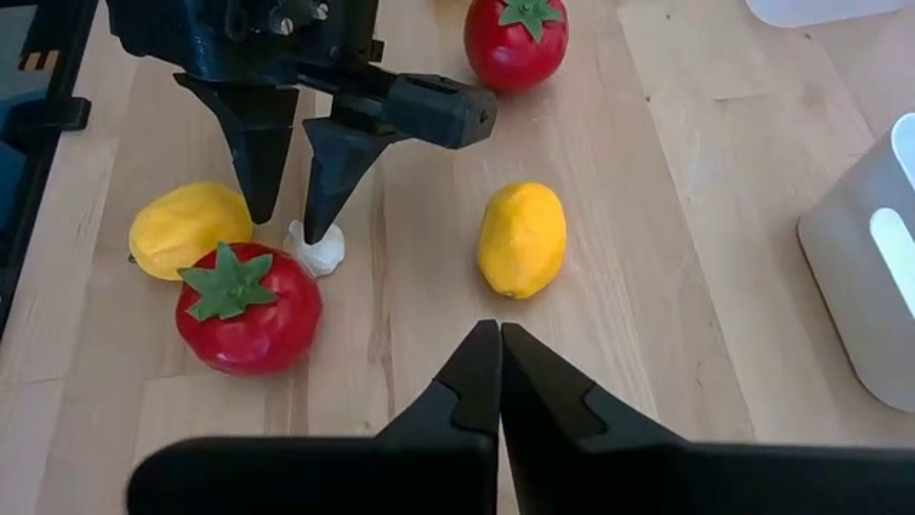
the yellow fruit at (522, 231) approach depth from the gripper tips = 133 mm
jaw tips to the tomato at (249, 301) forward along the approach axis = 96 mm
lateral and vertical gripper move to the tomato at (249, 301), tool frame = 107 mm to the left / 37 mm down
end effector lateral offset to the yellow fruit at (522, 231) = 22 mm to the right
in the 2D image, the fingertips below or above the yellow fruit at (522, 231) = below
